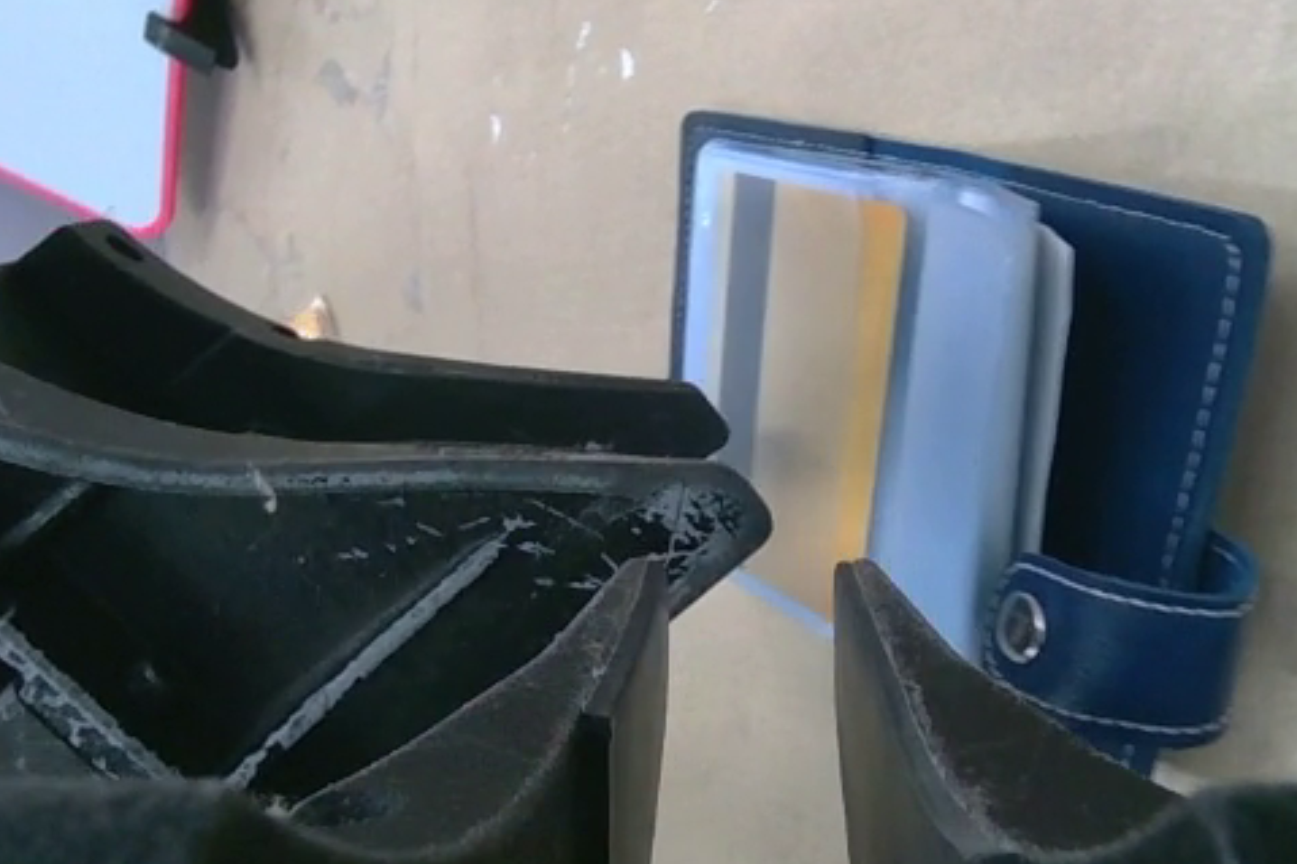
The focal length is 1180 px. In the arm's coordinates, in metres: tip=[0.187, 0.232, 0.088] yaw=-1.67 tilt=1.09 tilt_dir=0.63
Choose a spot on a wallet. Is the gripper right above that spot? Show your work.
Wallet: pixel (1108, 613)
Going straight down, the gripper lands at: (984, 533)
Offset right in the picture ≈ 0.026 m
Offset up in the picture ≈ -0.005 m
Picture right, in the arm's axes = (cos(yaw), sin(yaw)) = (cos(-1.67), sin(-1.67)) = (-0.099, -0.995)
Picture up, in the arm's axes = (-sin(yaw), cos(yaw)) = (0.995, -0.099)
Move = offset right × picture right + offset up × picture up = 0.026 × (-0.099, -0.995) + (-0.005) × (0.995, -0.099) = (-0.008, -0.025) m
Goal = tip + move = (0.187, 0.232) + (-0.008, -0.025) = (0.179, 0.207) m
Length of the move = √((-0.008)² + (-0.025)²) = 0.026 m
Lined up (within 0.02 m)? 0.026 ≥ 0.02, so no
